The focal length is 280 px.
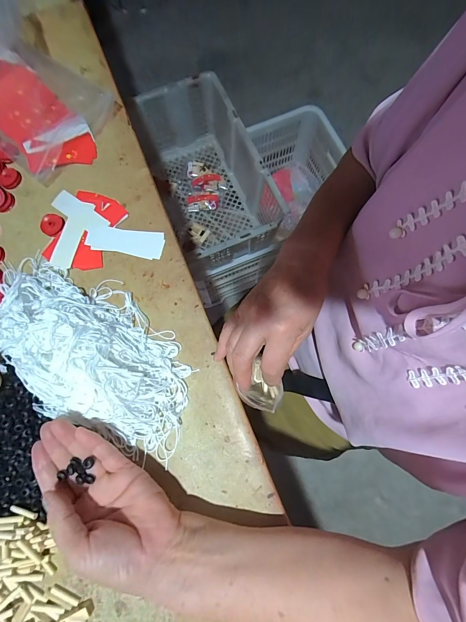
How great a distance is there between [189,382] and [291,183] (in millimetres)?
961

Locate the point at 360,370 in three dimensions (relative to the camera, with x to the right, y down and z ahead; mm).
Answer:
(144, 67, 318)

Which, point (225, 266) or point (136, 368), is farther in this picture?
point (225, 266)

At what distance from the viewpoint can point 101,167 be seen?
1.219 feet

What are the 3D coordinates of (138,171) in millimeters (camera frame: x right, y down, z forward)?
(-121, -178, 363)

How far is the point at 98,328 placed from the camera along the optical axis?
0.300 meters

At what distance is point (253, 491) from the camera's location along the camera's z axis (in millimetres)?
286

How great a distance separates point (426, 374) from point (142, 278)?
311 millimetres

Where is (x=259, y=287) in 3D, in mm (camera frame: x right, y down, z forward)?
(27, -25, 291)

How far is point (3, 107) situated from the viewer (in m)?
0.379

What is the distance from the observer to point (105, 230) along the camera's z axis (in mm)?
350

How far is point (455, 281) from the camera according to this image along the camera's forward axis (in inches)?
8.24

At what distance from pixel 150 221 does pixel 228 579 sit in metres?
0.365

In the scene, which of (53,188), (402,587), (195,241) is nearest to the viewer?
(402,587)

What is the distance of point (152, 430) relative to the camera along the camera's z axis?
0.300 m

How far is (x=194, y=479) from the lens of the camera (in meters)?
0.294

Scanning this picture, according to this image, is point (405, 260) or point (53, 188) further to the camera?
point (53, 188)

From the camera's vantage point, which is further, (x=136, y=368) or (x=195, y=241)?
(x=195, y=241)

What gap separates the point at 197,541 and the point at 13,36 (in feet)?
2.004

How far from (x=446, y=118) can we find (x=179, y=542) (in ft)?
1.291

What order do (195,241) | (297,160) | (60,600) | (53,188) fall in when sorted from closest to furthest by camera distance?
(60,600)
(53,188)
(195,241)
(297,160)

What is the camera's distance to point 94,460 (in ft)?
0.866

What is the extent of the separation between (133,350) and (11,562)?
0.735 feet
